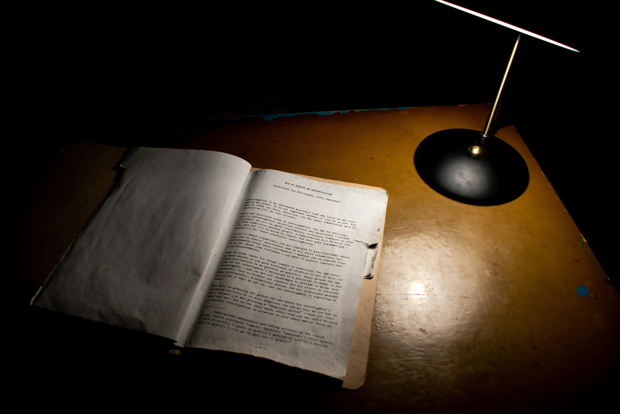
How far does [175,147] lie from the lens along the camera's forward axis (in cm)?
76

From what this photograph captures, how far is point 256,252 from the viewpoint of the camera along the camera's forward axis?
0.51 m

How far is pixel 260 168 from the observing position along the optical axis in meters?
0.69

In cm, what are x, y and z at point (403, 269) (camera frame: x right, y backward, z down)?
(17, -54, 11)

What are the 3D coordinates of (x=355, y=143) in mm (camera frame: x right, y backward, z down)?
(116, -756, -161)

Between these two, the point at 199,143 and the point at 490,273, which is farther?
the point at 199,143

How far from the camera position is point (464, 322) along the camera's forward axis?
1.55 feet

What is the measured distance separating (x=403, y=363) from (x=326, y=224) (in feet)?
0.84

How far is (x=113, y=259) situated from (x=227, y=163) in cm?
26

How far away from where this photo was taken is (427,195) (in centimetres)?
64

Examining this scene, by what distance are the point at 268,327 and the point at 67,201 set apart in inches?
19.0

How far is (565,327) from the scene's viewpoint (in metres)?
0.46

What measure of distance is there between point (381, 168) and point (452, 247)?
9.5 inches

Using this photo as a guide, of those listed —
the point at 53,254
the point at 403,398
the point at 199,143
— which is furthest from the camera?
the point at 199,143

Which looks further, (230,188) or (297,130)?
(297,130)

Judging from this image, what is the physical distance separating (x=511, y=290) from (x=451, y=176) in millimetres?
243

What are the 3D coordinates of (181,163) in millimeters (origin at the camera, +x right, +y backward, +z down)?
(-266, -624, -90)

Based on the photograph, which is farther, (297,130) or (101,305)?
(297,130)

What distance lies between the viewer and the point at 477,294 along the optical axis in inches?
19.7

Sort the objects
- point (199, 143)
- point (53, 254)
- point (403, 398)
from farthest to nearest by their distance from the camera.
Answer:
point (199, 143) > point (53, 254) > point (403, 398)

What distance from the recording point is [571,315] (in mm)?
473

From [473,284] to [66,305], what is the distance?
2.14ft

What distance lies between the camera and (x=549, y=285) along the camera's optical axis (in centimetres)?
51
